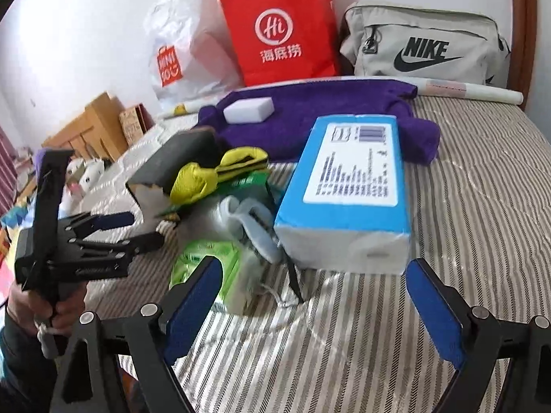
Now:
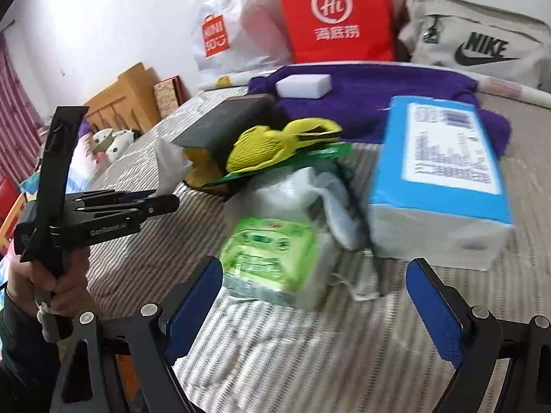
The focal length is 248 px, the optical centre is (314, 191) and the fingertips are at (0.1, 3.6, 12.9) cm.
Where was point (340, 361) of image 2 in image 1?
[271, 359]
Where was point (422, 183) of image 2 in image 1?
[319, 203]
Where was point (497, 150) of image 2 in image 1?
[423, 157]
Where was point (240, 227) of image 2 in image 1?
[184, 249]
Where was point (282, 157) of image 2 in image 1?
[208, 190]
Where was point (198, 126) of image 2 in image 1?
[151, 162]
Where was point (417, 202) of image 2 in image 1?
[313, 221]
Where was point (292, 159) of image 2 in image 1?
[218, 190]
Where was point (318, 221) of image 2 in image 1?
[244, 241]
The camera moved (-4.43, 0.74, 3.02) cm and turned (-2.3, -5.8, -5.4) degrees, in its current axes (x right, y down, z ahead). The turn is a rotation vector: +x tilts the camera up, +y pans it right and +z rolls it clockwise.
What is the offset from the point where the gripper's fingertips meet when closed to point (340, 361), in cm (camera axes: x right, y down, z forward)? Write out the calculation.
Match in image 1: (271, 359)
Lens distortion: too large to triangulate
Depth by eye ≈ 12.6 cm
Right of the camera ≈ 1.6 cm
Down from the camera ≈ 10.5 cm
From the fingertips = (right, down, depth) − fingertips = (1.6, 10.5, 12.6) − (0.1, 3.6, 12.9) = (1.5, 6.9, -0.3) cm
Is that point where the fingertips would close? no
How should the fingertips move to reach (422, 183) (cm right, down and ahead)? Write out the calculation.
Match in image 1: (319, 203)
Lens distortion: too large to triangulate
Depth by eye ≈ 14.0 cm
Right of the camera ≈ 6.5 cm
Down from the camera ≈ -0.5 cm
From the fingertips = (right, down, depth) − fingertips = (6.5, -0.5, 14.0) − (0.1, 3.6, 12.9) = (6.4, -4.1, 1.1) cm
Is that point where the fingertips would close? no
